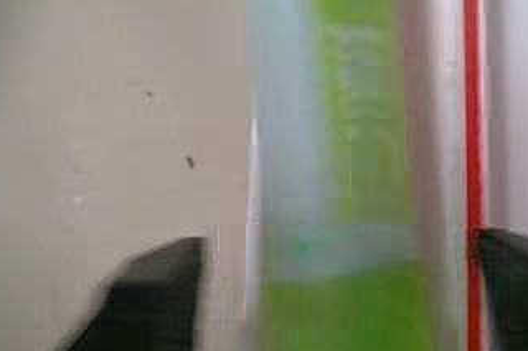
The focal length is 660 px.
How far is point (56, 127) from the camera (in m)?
0.133
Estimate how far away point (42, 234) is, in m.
0.128
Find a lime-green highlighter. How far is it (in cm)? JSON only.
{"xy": [348, 328], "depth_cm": 10.1}
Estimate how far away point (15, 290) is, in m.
0.124
